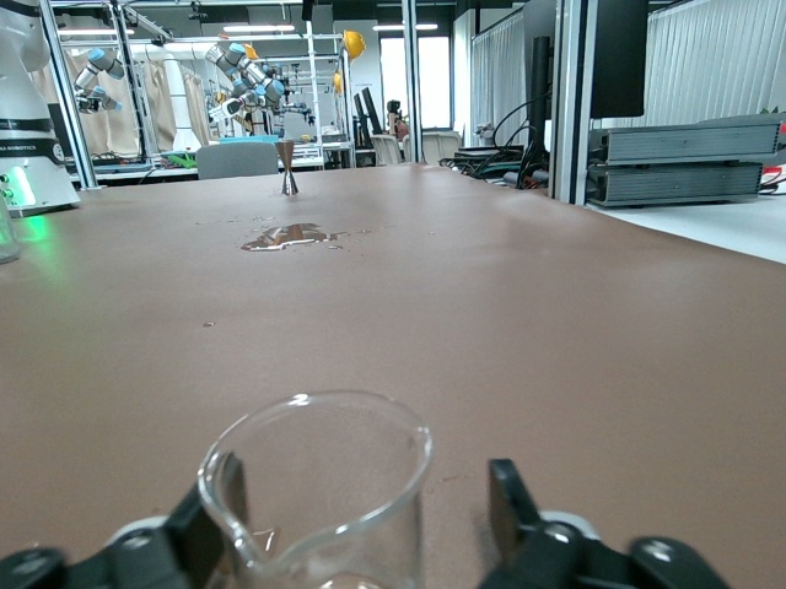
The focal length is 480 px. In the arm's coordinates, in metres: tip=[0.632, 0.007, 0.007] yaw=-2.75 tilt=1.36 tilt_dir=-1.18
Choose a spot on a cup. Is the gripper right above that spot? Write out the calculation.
Cup: at (312, 481)
Where the gripper would land: (367, 503)
Gap right in the picture ≈ -0.021 m
Gap up in the picture ≈ 0.012 m
Picture right, in the arm's axes = (cos(yaw), sin(yaw)) = (cos(-2.75), sin(-2.75)) = (-0.924, -0.382)
Picture up, in the arm's axes = (-sin(yaw), cos(yaw)) = (0.382, -0.924)
Move = gap right × picture right + gap up × picture up = -0.021 × (-0.924, -0.382) + 0.012 × (0.382, -0.924) = (0.024, -0.003) m
New position = tip + move = (0.632, 0.007) + (0.024, -0.003) = (0.656, 0.004) m
Length of the move = √(0.024² + (-0.003)²) = 0.024 m
Lined up (within 0.02 m)? 0.024 ≥ 0.02, so no
